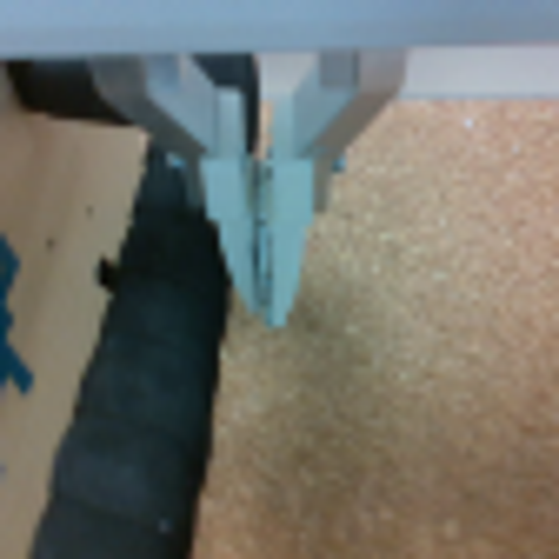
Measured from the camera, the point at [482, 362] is 12.8 in away.
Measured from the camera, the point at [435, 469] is 11.7 in away.
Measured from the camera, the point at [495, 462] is 11.7 in away.
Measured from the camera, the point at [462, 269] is 14.0 in away.
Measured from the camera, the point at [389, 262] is 14.3 in away.
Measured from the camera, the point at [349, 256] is 14.4 in away.
